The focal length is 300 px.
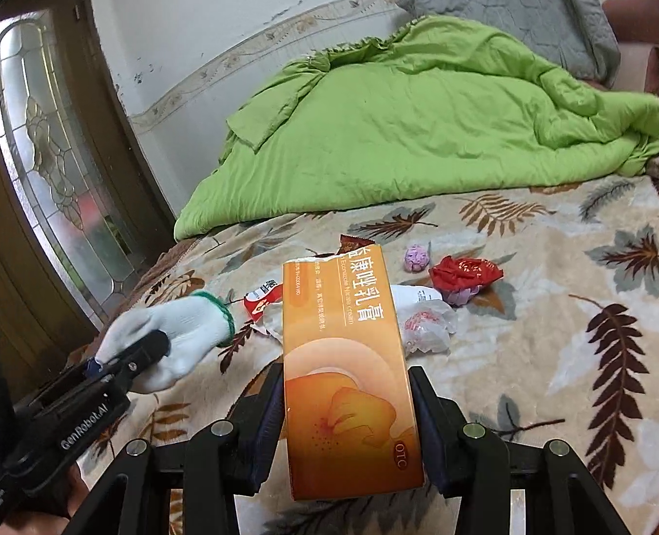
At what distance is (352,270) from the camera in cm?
12.5

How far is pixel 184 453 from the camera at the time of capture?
65 mm

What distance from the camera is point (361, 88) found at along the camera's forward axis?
0.60m

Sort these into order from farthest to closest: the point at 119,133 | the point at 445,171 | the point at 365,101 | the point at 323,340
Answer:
1. the point at 119,133
2. the point at 365,101
3. the point at 445,171
4. the point at 323,340

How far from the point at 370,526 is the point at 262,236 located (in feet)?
1.68

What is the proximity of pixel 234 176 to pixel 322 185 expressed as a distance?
230mm

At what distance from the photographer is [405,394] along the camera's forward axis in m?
0.09

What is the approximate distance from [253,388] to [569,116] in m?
0.70

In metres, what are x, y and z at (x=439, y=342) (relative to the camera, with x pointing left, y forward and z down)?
(-0.082, 0.206, 0.055)

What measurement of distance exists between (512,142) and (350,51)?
1.551ft

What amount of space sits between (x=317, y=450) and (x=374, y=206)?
500 millimetres

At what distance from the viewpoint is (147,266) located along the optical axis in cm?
100.2

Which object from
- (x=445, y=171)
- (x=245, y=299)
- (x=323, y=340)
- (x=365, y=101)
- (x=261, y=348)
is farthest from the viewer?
(x=365, y=101)

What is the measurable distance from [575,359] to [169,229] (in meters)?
1.29

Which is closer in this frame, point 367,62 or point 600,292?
point 600,292

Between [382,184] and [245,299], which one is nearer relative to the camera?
[245,299]

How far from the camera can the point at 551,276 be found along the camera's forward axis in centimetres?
23.6

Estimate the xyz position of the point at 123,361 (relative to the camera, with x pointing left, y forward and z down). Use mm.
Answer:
(119, 135, 50)

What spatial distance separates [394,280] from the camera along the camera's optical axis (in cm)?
32.9

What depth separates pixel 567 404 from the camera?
0.14 meters

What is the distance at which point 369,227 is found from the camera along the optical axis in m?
0.47

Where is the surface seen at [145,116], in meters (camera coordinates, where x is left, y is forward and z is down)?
(0.784, 0.977, -0.659)

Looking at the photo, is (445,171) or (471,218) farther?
(445,171)
